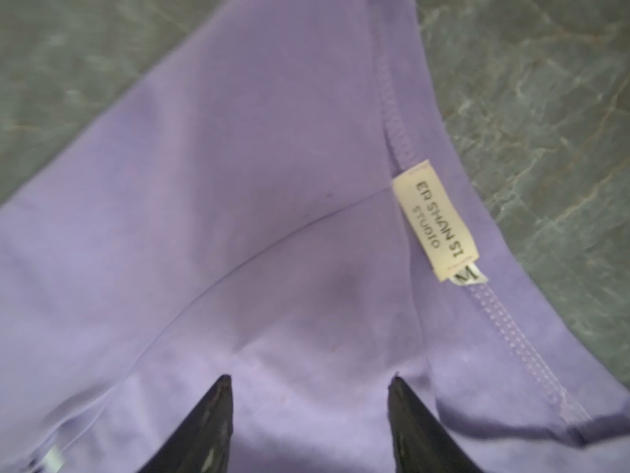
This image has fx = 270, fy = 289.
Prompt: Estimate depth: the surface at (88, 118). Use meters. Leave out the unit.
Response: 0.112

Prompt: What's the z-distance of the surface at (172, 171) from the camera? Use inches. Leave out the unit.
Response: 4.3

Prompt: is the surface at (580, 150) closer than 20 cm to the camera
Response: yes

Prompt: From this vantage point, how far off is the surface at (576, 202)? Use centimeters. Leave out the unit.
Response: 9.5

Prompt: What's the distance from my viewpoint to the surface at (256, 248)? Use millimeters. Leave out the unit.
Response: 110

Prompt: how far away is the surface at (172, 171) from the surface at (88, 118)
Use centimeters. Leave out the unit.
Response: 4.4

